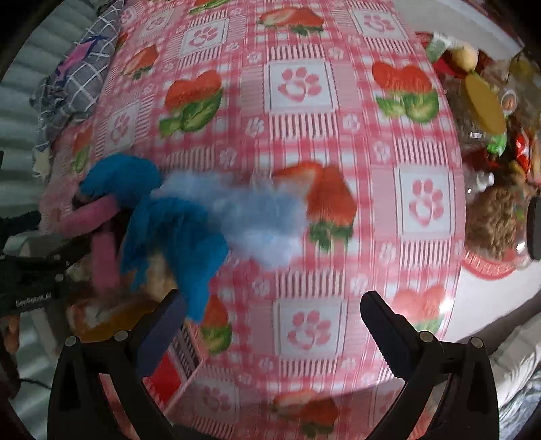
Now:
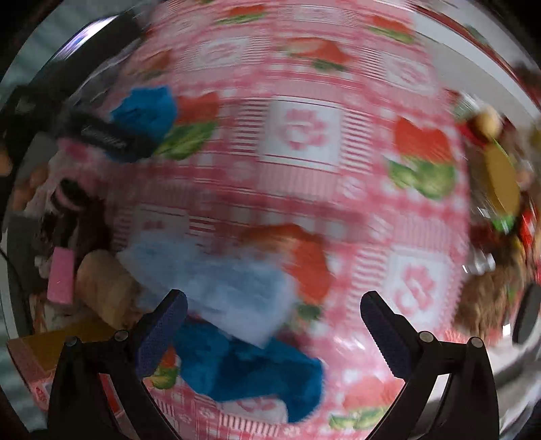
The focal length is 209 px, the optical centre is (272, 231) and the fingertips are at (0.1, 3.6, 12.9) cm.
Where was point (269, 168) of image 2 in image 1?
[278, 120]
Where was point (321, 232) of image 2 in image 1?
[335, 163]
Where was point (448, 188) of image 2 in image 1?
[433, 112]
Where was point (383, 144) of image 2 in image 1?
[369, 84]
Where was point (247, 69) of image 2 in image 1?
[234, 45]
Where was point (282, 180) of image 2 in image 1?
[292, 128]
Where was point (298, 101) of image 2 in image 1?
[287, 63]
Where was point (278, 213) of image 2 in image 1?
[295, 154]
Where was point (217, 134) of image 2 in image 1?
[225, 102]
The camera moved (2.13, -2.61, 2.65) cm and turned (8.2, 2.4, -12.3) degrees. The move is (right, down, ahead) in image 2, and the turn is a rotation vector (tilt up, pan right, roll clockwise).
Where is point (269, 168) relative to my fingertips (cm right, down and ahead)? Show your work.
Same point in image 1: (278, 120)
Lens distortion: too large to triangulate
Estimated depth ≈ 17.8 cm
Right of the camera = (x − centre x) × depth ÷ focal length = (269 − 272) × 17.8 ÷ 209 = -0.3 cm
Down from the camera = (y − centre y) × depth ÷ focal length = (168 − 231) × 17.8 ÷ 209 = -5.4 cm
Offset = (right, down, depth) − fingertips = (-0.3, -5.4, 17.8) − (0.1, 3.6, 12.9) = (-0.4, -9.0, 4.9) cm
Between the fingers? no
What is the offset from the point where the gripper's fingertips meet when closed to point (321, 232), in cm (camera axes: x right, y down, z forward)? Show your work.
Same point in image 1: (335, 163)
Lens distortion: too large to triangulate
Estimated depth ≈ 16.8 cm
Right of the camera = (x − centre x) × depth ÷ focal length = (321 − 272) × 16.8 ÷ 209 = 3.9 cm
Down from the camera = (y − centre y) × depth ÷ focal length = (232 − 231) × 16.8 ÷ 209 = 0.1 cm
Offset = (right, down, depth) − fingertips = (3.9, 0.1, 16.8) − (0.1, 3.6, 12.9) = (3.8, -3.5, 3.9) cm
Between the fingers? no
